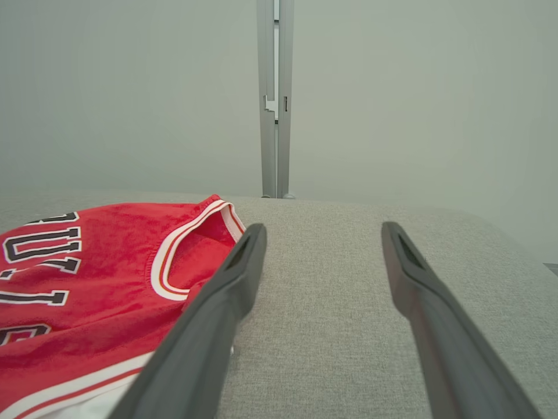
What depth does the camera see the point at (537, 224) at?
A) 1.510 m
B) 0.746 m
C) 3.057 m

B

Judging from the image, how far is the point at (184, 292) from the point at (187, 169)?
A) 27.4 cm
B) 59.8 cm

B

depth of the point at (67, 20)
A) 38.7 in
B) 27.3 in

B

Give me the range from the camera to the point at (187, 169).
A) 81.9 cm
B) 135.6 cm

A

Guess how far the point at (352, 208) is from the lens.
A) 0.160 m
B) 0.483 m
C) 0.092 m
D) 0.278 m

B

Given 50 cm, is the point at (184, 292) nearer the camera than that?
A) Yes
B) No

A

